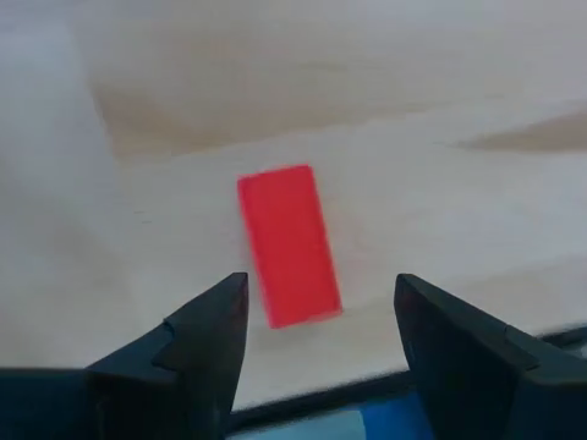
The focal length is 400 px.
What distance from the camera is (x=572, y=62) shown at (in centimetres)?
15.6

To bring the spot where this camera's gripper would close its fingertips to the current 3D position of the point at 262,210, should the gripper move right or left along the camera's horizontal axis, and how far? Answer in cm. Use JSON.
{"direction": "left", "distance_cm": 2.1}

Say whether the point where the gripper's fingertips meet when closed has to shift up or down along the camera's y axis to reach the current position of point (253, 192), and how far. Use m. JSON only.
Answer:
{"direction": "up", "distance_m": 0.030}

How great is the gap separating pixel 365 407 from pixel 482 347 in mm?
180

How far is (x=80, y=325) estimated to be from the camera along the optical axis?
0.172 m

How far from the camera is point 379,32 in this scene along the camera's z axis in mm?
138

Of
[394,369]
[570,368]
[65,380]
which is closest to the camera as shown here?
[65,380]

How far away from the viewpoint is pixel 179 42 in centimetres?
12.8

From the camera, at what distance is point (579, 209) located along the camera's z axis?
0.632ft

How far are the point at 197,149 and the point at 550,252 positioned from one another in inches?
7.18

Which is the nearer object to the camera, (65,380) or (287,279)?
(65,380)

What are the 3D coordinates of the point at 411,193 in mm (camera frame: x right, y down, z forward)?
(51, -11, 171)

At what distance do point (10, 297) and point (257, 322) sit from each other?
10.4 cm

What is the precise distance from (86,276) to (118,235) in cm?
2.4

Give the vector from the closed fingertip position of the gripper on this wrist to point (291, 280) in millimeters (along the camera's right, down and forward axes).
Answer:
(-10, 3, 43)

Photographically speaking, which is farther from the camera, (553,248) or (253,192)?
(553,248)

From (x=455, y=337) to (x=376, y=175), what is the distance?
9.9cm

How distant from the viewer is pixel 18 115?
12.9cm

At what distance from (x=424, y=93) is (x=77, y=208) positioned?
138 millimetres

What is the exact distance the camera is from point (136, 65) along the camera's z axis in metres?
0.128

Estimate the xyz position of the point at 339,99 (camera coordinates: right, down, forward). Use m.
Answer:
(0.017, -0.044, 0.146)

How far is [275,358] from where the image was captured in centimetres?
20.2

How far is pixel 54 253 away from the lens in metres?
0.154

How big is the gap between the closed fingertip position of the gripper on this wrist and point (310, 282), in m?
0.045

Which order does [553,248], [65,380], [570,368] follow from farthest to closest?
[553,248], [570,368], [65,380]

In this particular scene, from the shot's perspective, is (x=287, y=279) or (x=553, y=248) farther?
(x=553, y=248)

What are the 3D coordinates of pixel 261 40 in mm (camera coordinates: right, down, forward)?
(-11, -60, 132)
